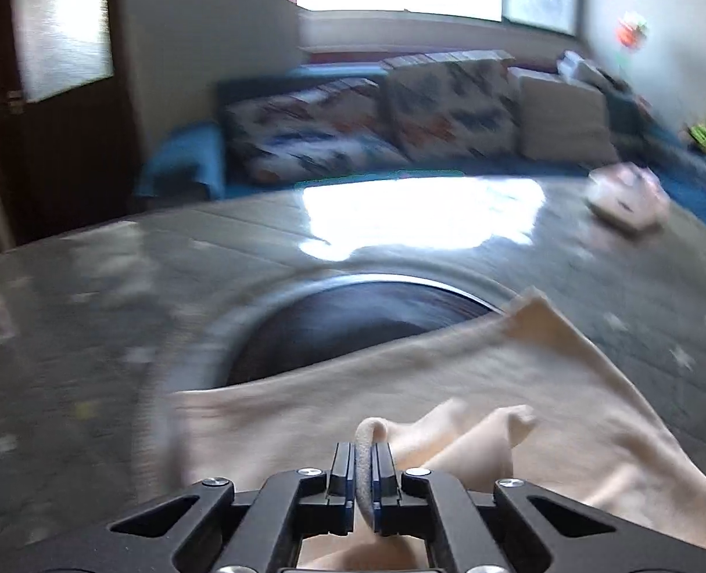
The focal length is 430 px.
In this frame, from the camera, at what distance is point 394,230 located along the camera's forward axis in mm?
447

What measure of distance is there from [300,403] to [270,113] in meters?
1.577

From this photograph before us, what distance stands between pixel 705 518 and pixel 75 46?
8.476 ft

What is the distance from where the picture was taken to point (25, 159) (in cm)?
169.3

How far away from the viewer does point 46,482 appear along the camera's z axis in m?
0.197

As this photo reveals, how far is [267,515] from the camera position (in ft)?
0.251

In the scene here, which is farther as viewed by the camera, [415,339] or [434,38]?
[434,38]

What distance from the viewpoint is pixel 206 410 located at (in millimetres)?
244

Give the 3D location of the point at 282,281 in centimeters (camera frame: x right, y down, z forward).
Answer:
(-6.0, -0.5, 37.1)

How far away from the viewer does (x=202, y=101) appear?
5.538 feet

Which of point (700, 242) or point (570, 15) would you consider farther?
point (570, 15)

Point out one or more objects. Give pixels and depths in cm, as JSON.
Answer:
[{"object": "dark round inset", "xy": [360, 324], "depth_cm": 32.0}]

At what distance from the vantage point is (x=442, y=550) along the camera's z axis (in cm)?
6.8

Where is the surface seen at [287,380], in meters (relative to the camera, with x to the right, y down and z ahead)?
(-0.042, 0.060, 0.270)

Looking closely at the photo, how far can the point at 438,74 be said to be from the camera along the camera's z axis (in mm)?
1673

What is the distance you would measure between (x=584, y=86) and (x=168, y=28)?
1.968 m

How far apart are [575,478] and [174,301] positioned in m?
0.332

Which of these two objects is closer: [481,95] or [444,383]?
[444,383]
